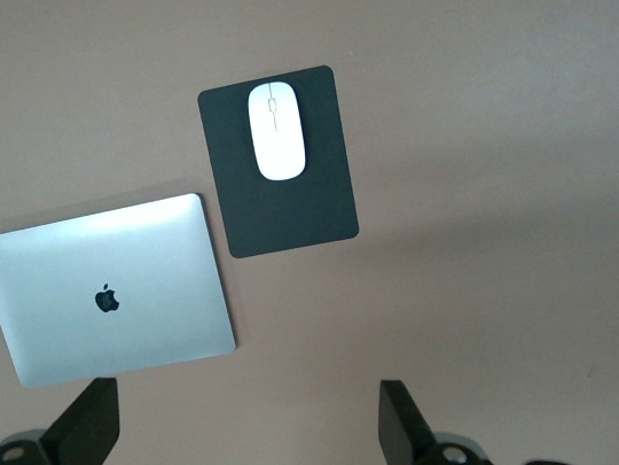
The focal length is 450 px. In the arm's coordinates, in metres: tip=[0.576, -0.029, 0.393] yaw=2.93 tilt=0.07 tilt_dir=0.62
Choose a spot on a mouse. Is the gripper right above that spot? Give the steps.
Mouse: at (274, 114)
Going straight down, the gripper lands at: (283, 239)
Error right in the picture: about -0.007 m
Error up in the picture: about 0.150 m
Picture right, in the arm's axes = (cos(yaw), sin(yaw)) = (cos(2.93), sin(2.93)) = (-0.978, 0.210)
Picture up, in the arm's axes = (-sin(yaw), cos(yaw)) = (-0.210, -0.978)
Move = error right * picture right + error up * picture up = -0.007 * (-0.978, 0.210) + 0.150 * (-0.210, -0.978) = (-0.025, -0.148) m
Target = tip + move = (0.576, -0.029) + (-0.025, -0.148) = (0.551, -0.177) m
Length of the move = sqrt((-0.025)^2 + (-0.148)^2) = 0.150 m
Lined up (within 0.02 m)? 0.150 >= 0.02, so no
